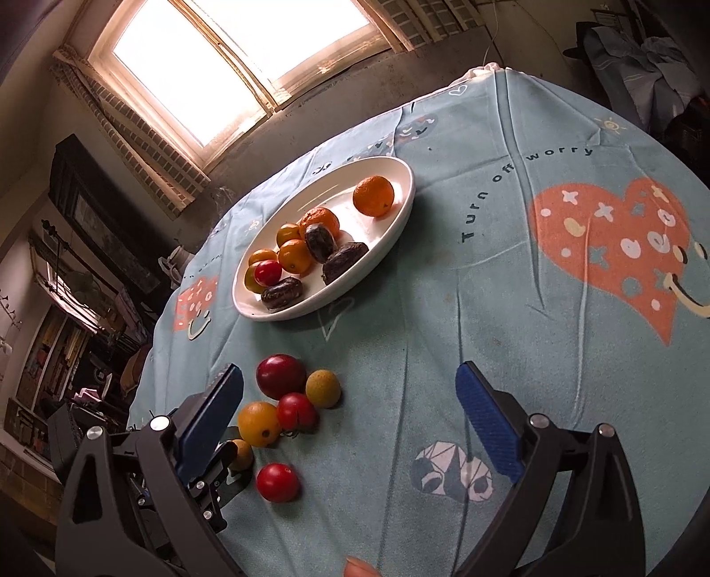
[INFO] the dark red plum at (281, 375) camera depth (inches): 7.9
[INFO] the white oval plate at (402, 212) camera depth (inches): 8.6
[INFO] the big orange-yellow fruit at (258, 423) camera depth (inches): 7.2
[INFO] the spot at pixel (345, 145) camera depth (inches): 20.3
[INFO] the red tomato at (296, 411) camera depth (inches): 7.0
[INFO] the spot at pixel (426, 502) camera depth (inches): 4.3
